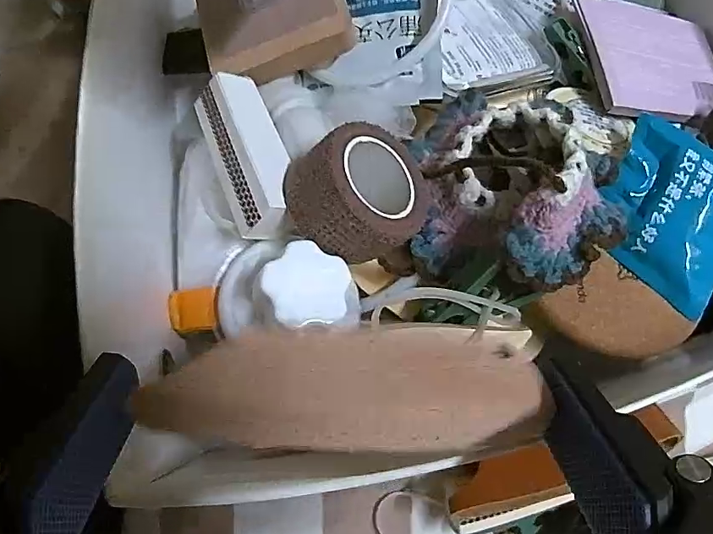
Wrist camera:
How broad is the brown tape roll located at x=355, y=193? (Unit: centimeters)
approx. 4.6 centimeters
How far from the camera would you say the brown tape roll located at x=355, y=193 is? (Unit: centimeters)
approx. 15.8 centimeters
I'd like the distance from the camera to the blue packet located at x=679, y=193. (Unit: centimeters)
approx. 17.2 centimeters
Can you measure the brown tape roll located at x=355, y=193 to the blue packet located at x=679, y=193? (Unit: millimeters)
approx. 128 millimeters
